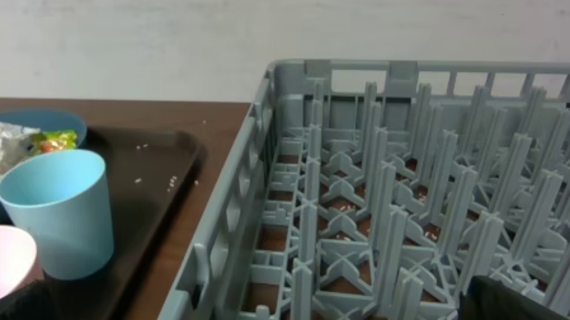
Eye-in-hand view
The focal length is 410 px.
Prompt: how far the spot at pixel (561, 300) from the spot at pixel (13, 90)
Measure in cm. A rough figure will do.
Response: It comes to 76 cm.

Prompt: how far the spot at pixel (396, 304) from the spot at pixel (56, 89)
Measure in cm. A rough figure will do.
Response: It comes to 63 cm.

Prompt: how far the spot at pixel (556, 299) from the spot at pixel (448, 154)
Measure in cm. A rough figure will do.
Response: It comes to 13 cm.

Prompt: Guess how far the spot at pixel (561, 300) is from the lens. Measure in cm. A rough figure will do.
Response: Maybe 27 cm.

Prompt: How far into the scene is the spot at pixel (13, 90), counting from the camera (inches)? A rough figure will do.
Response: 25 in or so.

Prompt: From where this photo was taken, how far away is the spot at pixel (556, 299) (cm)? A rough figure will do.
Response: 27 cm, roughly.

